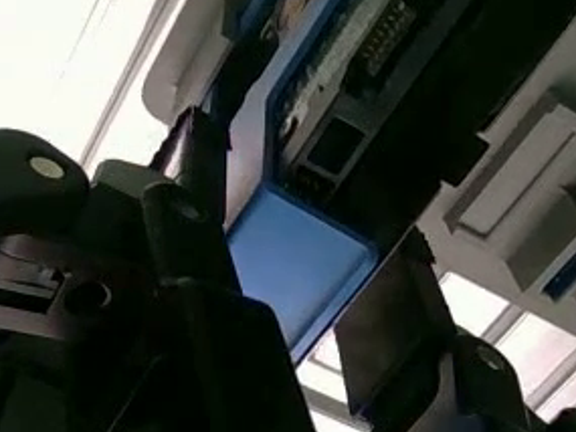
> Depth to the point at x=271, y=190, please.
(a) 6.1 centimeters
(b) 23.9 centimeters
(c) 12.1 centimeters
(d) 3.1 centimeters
(c) 12.1 centimeters
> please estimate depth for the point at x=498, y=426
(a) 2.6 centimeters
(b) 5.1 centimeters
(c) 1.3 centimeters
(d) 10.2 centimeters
(d) 10.2 centimeters
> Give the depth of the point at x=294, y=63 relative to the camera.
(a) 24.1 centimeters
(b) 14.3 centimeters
(b) 14.3 centimeters
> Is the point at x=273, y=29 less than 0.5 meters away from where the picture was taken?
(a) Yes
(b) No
(a) Yes
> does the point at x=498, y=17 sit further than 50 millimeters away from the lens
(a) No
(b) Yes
(b) Yes
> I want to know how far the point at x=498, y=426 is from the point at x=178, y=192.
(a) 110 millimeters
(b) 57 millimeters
(b) 57 millimeters
